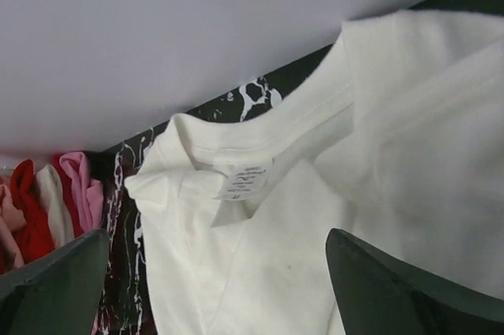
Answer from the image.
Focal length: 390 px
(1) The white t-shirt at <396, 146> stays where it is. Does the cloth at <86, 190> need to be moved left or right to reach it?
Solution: Right.
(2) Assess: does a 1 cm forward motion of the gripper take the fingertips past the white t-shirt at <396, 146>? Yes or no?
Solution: No.
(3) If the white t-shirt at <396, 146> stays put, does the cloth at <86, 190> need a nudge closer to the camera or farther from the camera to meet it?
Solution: Closer.
